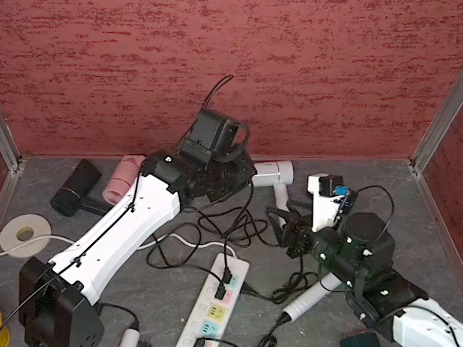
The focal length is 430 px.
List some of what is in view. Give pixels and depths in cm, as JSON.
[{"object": "black hair dryer", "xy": [69, 198], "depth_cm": 107.4}, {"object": "white tape roll", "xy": [18, 228], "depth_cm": 107.2}]
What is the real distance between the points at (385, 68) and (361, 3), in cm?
19.3
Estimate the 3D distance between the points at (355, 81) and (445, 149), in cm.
34.3
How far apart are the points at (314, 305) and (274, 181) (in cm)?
34.8
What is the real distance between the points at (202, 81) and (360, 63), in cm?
38.1
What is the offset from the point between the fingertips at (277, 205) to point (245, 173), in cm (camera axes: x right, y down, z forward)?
-6.6, -5.6, -5.8
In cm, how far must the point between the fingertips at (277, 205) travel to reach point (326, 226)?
11.4
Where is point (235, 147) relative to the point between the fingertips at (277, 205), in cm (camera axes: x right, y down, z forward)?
-8.2, -10.1, -5.4
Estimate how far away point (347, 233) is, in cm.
60.2
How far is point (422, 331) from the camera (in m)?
0.54
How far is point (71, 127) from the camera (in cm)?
118.1
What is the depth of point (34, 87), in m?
1.08
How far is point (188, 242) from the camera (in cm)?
103.5
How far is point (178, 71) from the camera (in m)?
1.04
